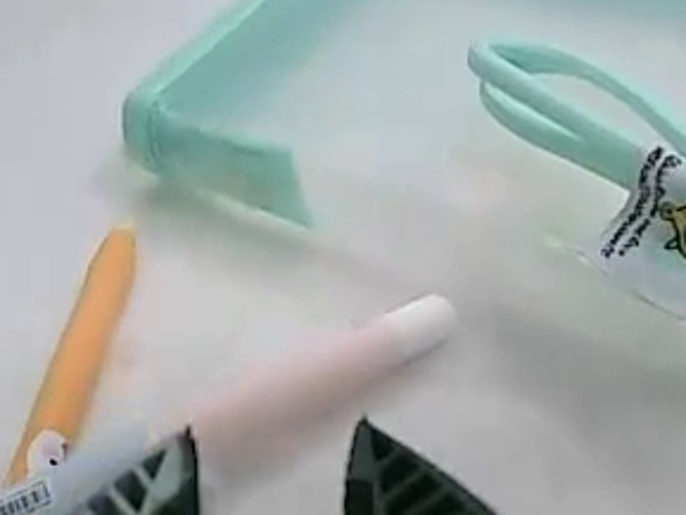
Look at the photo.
The distance from the camera to the yellow pencil located at (77,354) is 26.1 cm.
The image puts the pink pen located at (307,383) at a depth of 25.0 cm.
The estimated distance from the yellow pencil located at (77,354) to the pink pen located at (307,383) is 5.9 cm.
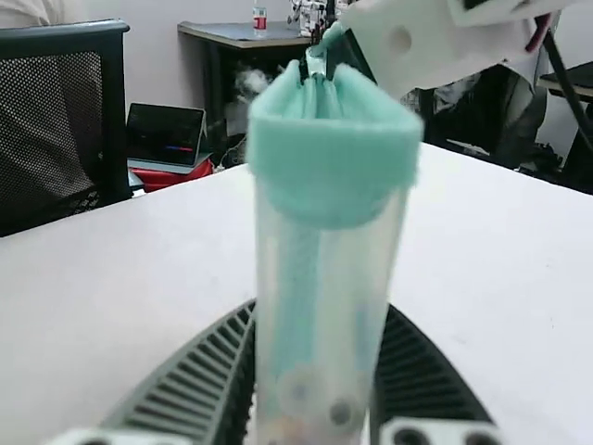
The distance from the camera to the spot at pixel (447,311) is 36.2 cm.
The image puts the spot at pixel (75,425) at a depth of 25.6 cm.
The estimated distance from the spot at pixel (94,375) to the spot at pixel (125,273) is 11.6 cm.
